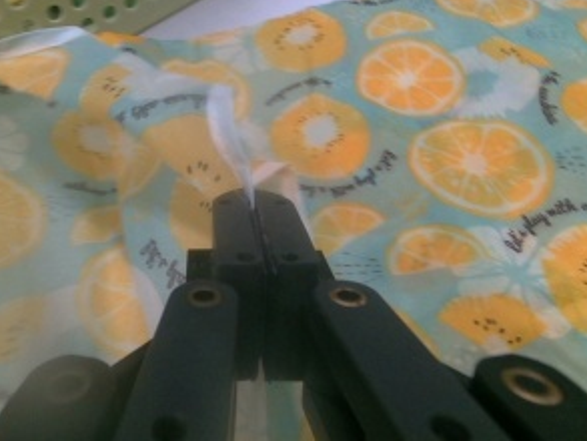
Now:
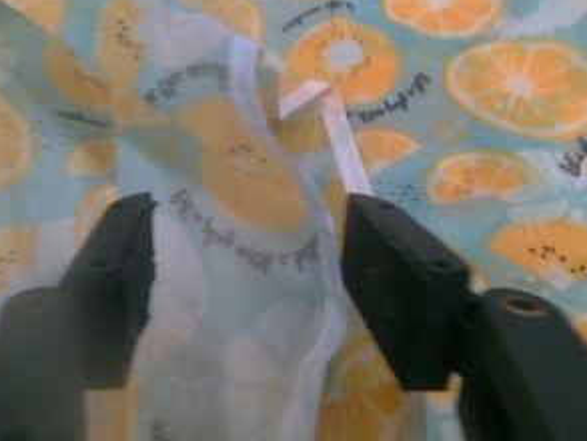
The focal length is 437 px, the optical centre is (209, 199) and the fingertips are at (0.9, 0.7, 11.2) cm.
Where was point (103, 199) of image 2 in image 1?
[103, 265]
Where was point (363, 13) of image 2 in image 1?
[339, 90]
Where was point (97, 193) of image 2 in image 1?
[98, 260]
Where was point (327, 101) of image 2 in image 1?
[284, 179]
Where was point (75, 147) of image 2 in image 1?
[78, 217]
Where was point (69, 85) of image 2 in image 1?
[74, 158]
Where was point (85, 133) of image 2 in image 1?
[88, 203]
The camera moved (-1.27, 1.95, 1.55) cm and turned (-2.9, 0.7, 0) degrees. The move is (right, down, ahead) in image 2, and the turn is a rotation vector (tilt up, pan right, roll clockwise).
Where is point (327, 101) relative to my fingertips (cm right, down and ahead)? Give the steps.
Same point in image 1: (284, 179)
Lens distortion: small
With the camera's turn undone = (284, 179) rotated by (2.9, -0.7, 0) degrees = (279, 157)
Disparity in y = 157 − 101 = 56 px
Pixels from centre = 157 − 199 = -42 px
Depth = (focal length × move down − pixels from centre × move ahead) / disparity = (437 × 1.95 − (-42) × 1.55) / 56 = (852.15 − (-65.1)) / 56 = 917.25 / 56 = 16.4 cm
Right of the camera = (x − centre x) × depth / focal length = (327 − 209) × 16.4 / 437 = 4.4 cm
Down from the camera = (y − centre y) × depth / focal length = (101 − 199) × 16.4 / 437 = -3.7 cm
From the fingertips = (right, down, depth) − fingertips = (4.4, -3.7, 16.4) − (0.9, 0.7, 11.2) = (3.5, -4.4, 5.2) cm
Is that point where the fingertips would close? no
